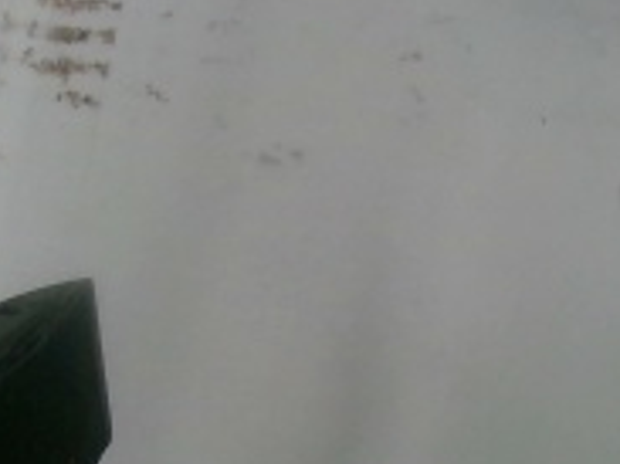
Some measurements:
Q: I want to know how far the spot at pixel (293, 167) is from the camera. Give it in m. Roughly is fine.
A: 0.26
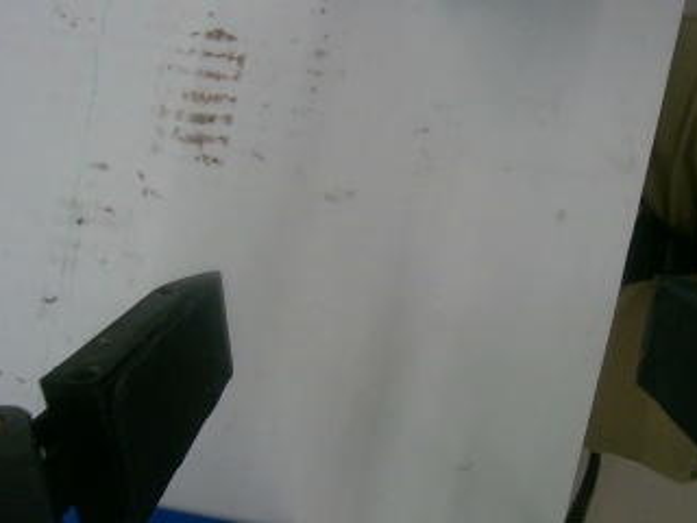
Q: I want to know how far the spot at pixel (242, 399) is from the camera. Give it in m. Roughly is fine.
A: 0.27
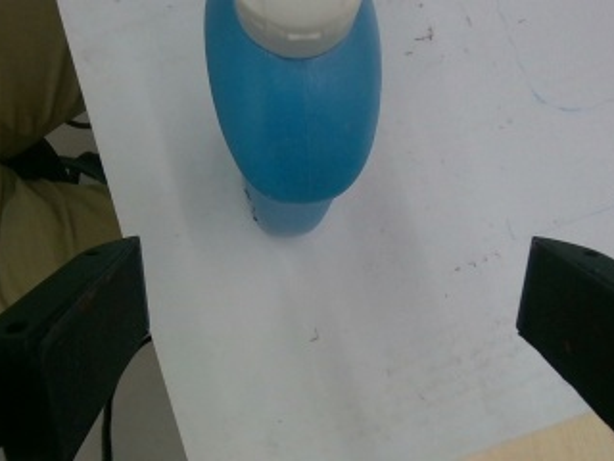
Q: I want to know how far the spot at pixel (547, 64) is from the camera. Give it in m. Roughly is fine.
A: 0.30
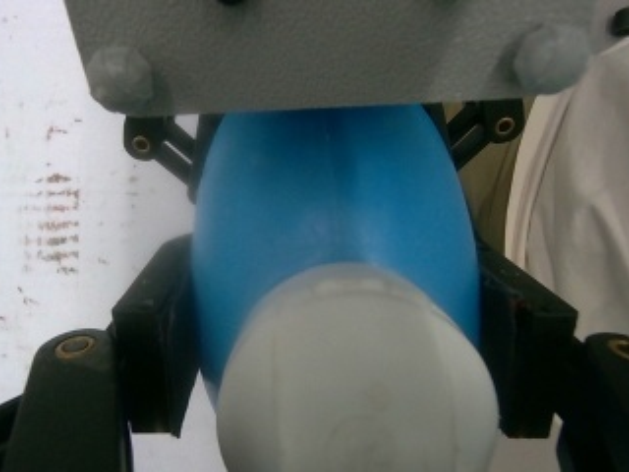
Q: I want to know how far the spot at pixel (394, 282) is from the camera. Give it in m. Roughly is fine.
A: 0.07
